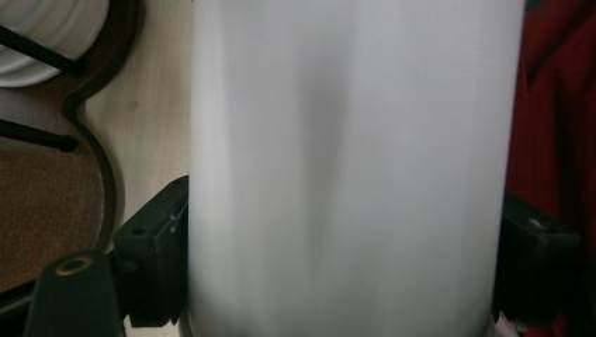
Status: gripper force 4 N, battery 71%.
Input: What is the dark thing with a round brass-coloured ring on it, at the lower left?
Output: Part of the gripper
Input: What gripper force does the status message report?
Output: The status message reports a gripper force of 4 N.
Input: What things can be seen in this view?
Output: A large smooth white object between dark gripper jaws, a ridged white object, a brown surface with a wavy dark rim and thin black rods, a pale surface, and red fabric.
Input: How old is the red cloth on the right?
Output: Can't tell from the photo
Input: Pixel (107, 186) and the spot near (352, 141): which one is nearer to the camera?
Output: spot near (352, 141)
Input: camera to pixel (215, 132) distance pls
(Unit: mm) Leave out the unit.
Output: 56
